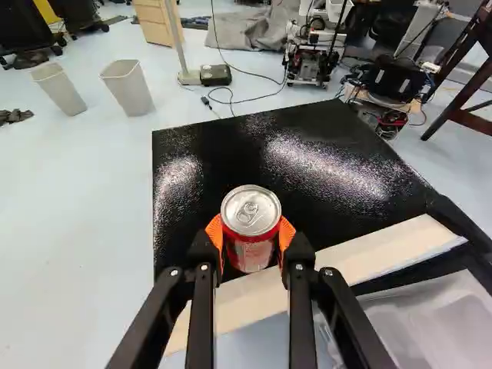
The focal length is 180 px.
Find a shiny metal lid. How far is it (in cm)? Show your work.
Pixel: (250, 207)
Opposite edges: (221, 210), (280, 210)
Span in the image = 280 - 221 = 59 px
Real span ≈ 5.6 cm
Distance = focal length × real span / span in the image = 180 × 5.6 / 59 = 17.1 cm
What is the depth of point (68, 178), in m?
1.328
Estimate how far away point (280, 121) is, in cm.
42.0
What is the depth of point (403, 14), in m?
1.661
